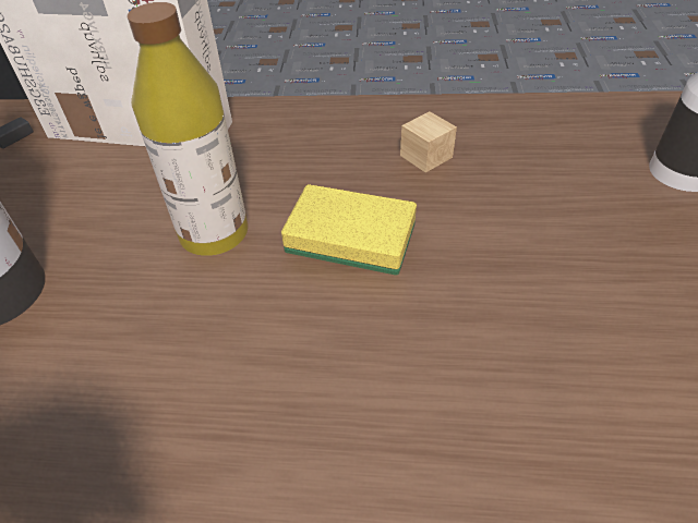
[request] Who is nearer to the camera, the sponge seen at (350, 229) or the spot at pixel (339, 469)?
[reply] The spot at pixel (339, 469)
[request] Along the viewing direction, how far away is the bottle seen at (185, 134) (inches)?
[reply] About 14.3 inches
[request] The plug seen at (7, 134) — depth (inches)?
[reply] About 21.9 inches
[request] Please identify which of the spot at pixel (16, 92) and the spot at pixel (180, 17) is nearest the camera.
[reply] The spot at pixel (180, 17)
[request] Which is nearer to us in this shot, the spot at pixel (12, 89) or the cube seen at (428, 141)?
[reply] The cube seen at (428, 141)
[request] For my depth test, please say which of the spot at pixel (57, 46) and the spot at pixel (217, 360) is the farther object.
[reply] The spot at pixel (57, 46)
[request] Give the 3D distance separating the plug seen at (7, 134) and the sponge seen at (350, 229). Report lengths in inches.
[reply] About 15.4 inches
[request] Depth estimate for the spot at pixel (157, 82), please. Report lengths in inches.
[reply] About 13.6 inches
